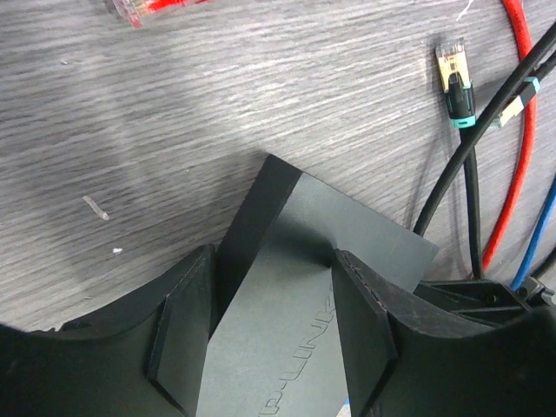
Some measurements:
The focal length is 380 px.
How far from the camera would you say the spot at pixel x=177, y=217 is, in centimeters? -> I'd say 14.0 centimetres.
depth of the spot at pixel x=282, y=392
Report lengths in centimeters. -> 16.8 centimetres, roughly.
What is the true 3D distance from the spot at pixel x=412, y=380 to the spot at pixel x=282, y=103, in centimeters? -> roughly 10.9 centimetres
Tell me how far into the scene the spot at pixel x=412, y=380 sits, measured from the camera. Report lengths in centimeters. -> 6.1 centimetres from the camera.
How far back from the spot at pixel x=214, y=23 is the spot at pixel x=282, y=103 along the optical axis, in centimeters? -> It's 2.4 centimetres deeper.
Using depth, how far is the spot at pixel x=177, y=217 from the spot at pixel x=282, y=392, in centimeters? -> Estimated: 9.3 centimetres.
How far does the spot at pixel x=18, y=59 lie from the point of view of this shot, in centimeters? -> 9.8 centimetres from the camera.
What's the z-distance of the spot at pixel x=530, y=168 from the camera, in centimeters? -> Its depth is about 26.8 centimetres.
